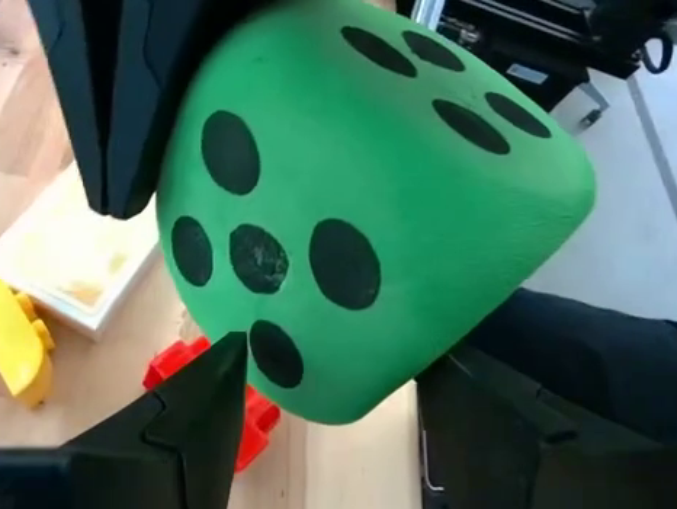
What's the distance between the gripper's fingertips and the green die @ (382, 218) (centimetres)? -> Looks like 4.7 cm.
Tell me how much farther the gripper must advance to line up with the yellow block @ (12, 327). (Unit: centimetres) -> Roughly 8.7 cm ahead of the tips.
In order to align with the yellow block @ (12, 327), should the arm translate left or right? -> Easy: left.
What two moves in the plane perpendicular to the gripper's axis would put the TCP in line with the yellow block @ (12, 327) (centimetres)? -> Go 13.0 cm to the left and 4.0 cm down.
